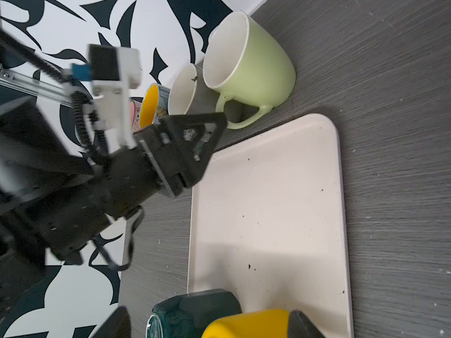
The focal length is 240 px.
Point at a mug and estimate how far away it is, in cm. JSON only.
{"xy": [247, 66], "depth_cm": 26.9}
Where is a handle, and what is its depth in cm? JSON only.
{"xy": [225, 97], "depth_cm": 29.5}
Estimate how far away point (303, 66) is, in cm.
32.0
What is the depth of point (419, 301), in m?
0.192
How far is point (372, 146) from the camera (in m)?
0.237
